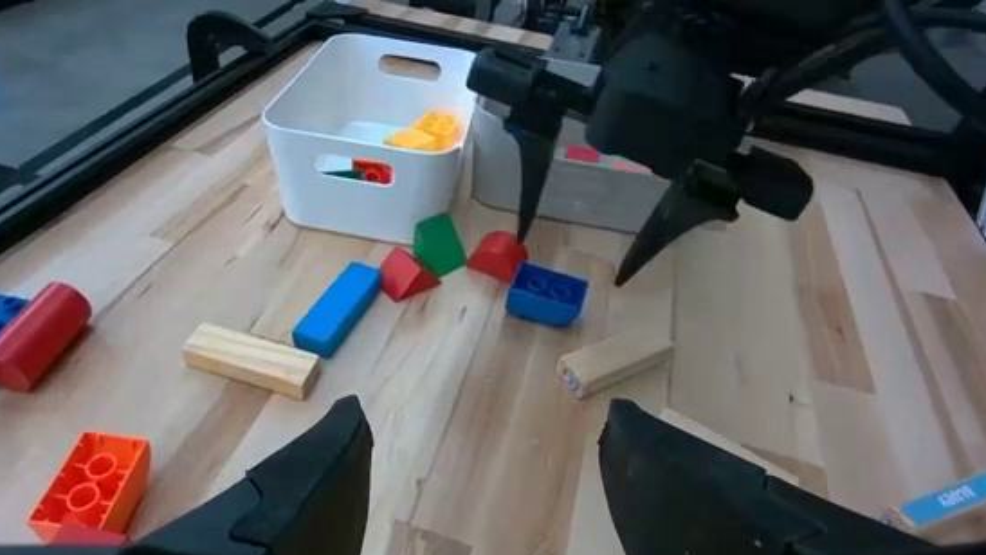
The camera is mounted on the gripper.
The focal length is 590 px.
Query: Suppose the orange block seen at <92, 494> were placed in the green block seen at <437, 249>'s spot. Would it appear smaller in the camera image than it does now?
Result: yes
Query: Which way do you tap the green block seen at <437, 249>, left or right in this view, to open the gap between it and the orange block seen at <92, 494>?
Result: right
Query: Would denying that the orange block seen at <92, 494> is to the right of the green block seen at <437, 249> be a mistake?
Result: no
